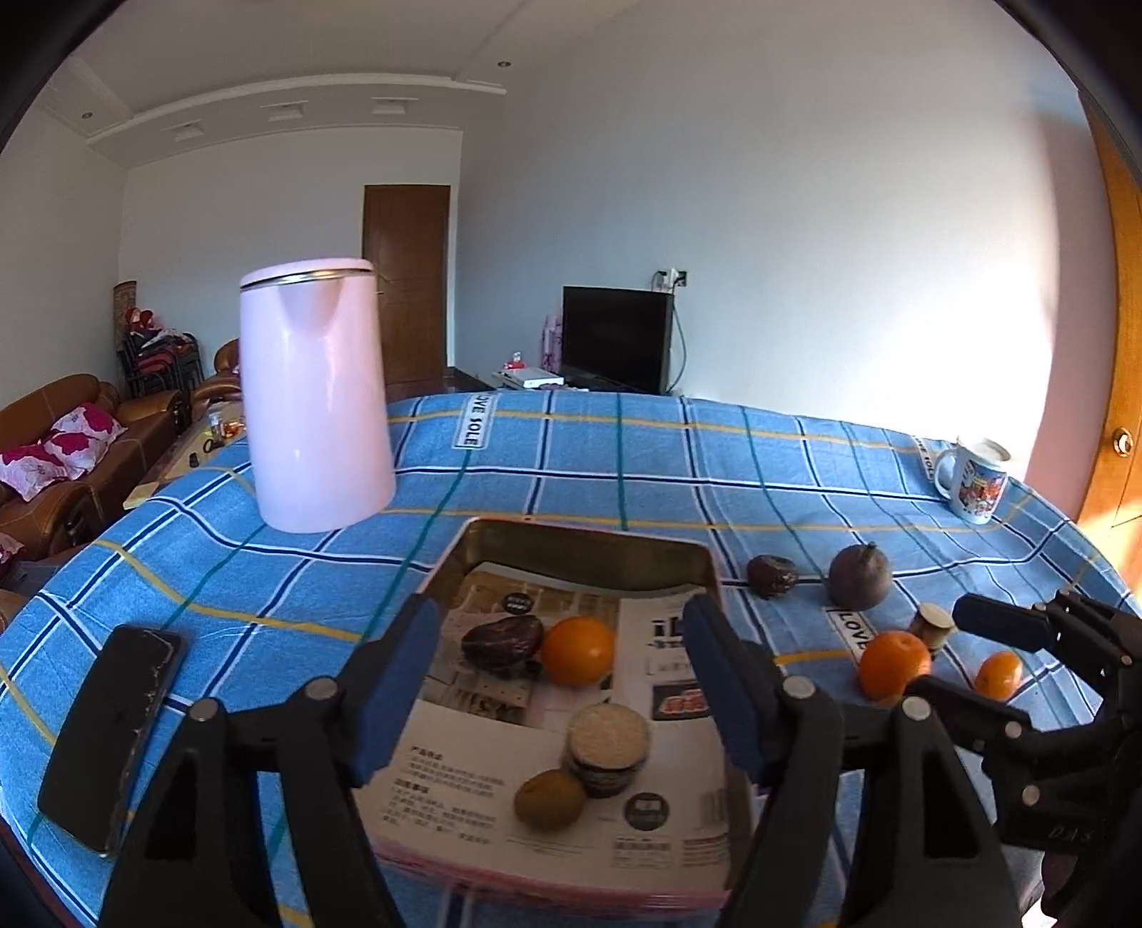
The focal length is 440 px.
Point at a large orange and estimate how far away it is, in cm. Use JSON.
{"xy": [577, 652], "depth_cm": 19.4}
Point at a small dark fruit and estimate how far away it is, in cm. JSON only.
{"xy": [858, 584], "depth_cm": 23.9}
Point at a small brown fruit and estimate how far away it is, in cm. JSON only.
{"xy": [549, 804], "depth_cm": 12.8}
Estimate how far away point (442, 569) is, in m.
0.224
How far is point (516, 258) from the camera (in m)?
2.846
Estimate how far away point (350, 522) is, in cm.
33.4
